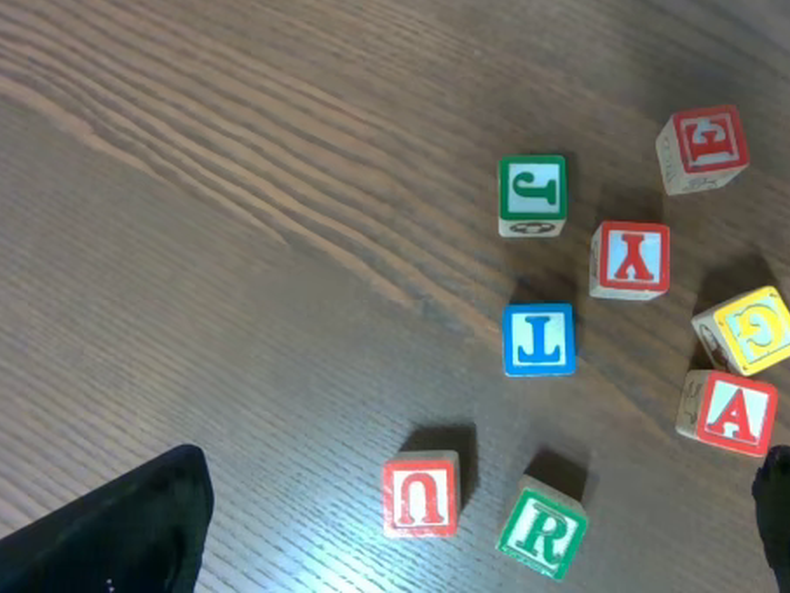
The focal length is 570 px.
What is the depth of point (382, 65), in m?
0.298
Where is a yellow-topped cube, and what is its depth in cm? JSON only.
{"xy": [747, 330], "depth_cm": 23.9}
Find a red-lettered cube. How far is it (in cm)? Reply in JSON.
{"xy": [422, 471], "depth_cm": 23.5}
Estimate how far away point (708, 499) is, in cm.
25.7
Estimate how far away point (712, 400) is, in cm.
23.5
